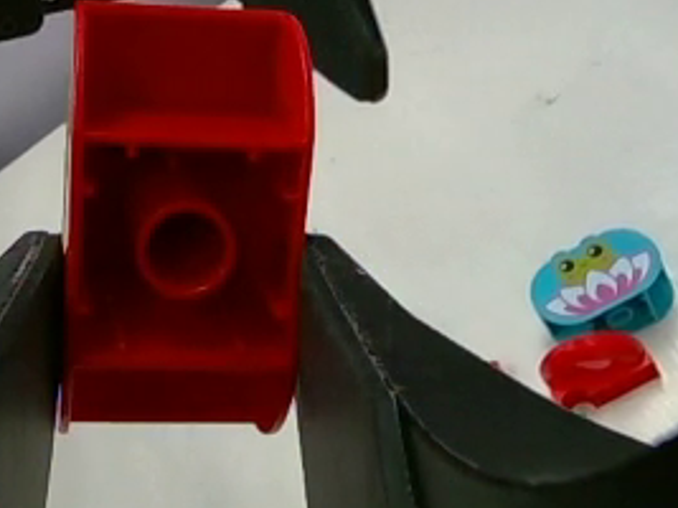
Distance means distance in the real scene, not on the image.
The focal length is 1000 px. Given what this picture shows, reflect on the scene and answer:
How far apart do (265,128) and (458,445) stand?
6.6 cm

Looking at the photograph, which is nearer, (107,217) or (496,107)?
(107,217)

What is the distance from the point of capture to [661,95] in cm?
58.2

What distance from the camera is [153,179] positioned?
12.9 cm

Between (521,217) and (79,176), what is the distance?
472 millimetres

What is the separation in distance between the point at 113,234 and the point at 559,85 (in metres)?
0.520

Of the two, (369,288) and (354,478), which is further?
(369,288)

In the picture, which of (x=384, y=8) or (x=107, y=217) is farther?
(x=384, y=8)

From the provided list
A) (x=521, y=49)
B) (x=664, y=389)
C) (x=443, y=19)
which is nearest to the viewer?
(x=664, y=389)

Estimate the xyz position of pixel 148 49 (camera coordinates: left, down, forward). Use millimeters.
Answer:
(25, -27, 129)

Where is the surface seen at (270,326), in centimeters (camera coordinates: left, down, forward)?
(0.9, 1.0, 13.8)

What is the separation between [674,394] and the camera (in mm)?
496

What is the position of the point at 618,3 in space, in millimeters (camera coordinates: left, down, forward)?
(-170, -154, 629)

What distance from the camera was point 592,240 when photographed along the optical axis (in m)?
0.517

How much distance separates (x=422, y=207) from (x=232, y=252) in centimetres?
48.5

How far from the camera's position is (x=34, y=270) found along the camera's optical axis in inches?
4.85

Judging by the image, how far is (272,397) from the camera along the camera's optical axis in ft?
0.460

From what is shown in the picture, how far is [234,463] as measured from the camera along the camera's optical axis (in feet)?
1.870

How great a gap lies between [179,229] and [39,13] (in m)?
0.126

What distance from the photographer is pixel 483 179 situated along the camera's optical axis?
0.602 meters

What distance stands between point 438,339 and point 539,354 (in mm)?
439

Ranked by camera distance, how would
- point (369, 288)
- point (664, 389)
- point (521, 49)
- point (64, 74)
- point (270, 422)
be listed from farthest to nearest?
point (64, 74) > point (521, 49) > point (664, 389) > point (270, 422) > point (369, 288)

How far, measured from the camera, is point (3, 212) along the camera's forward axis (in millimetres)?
776
